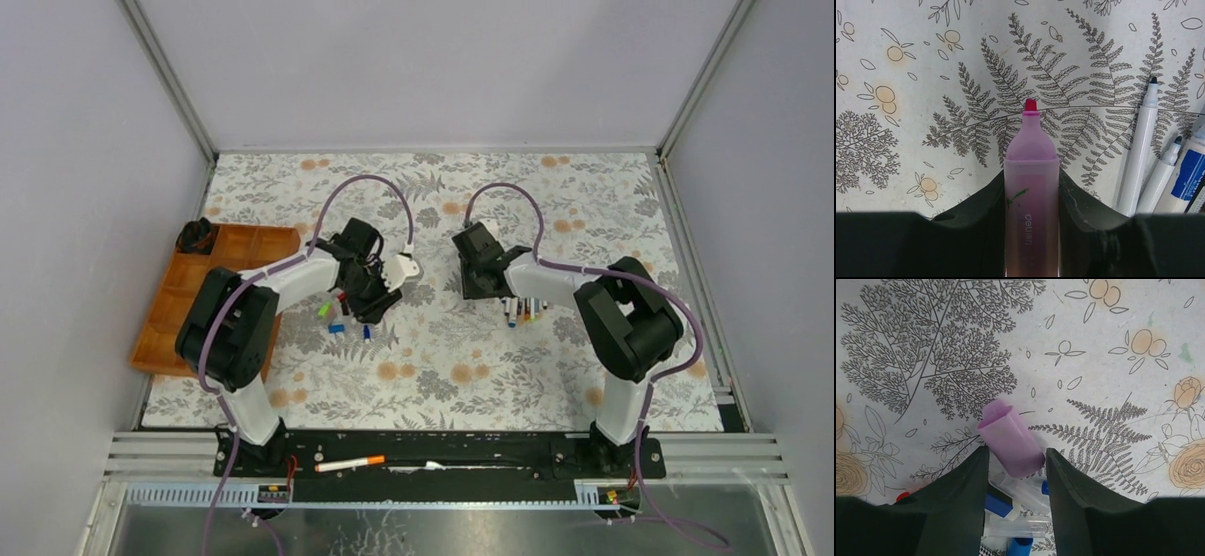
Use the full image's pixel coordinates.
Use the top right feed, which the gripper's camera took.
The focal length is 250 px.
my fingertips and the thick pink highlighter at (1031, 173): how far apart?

~1.6 inches.

